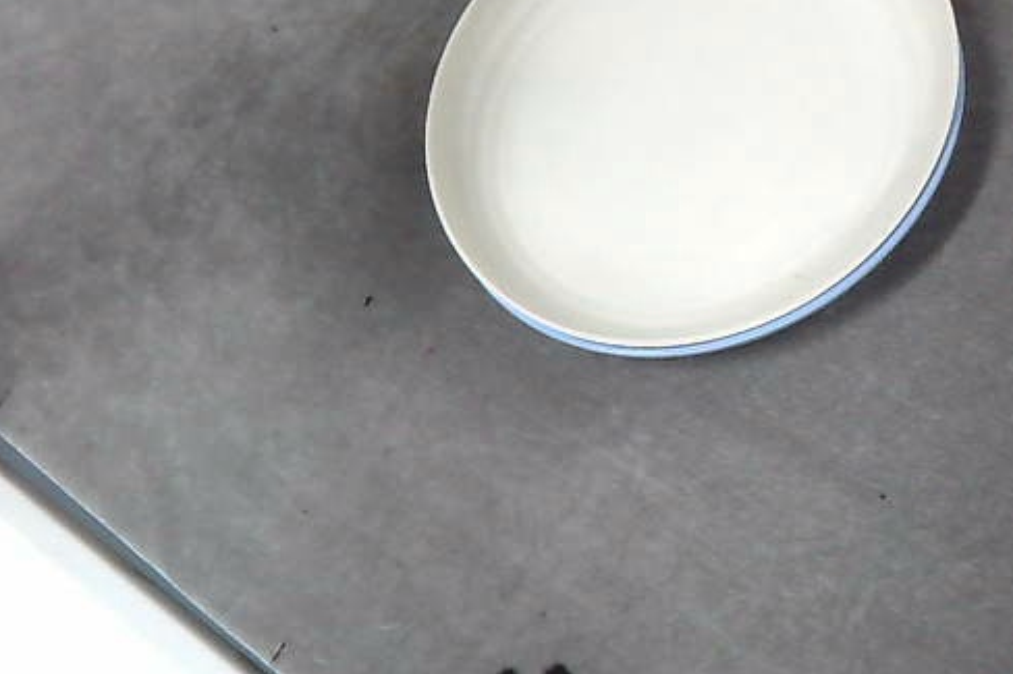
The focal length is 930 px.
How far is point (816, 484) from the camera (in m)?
0.329
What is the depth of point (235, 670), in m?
0.387
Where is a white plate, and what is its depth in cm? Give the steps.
Location: (690, 158)
Opposite edges: (426, 169), (945, 169)
Size in pixels = 945 − 426 = 519 px
True size ≈ 19.6 cm
Depth = focal length × true size ÷ size in pixels = 930 × 19.6 ÷ 519 = 35.1 cm
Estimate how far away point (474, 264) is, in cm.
37.2
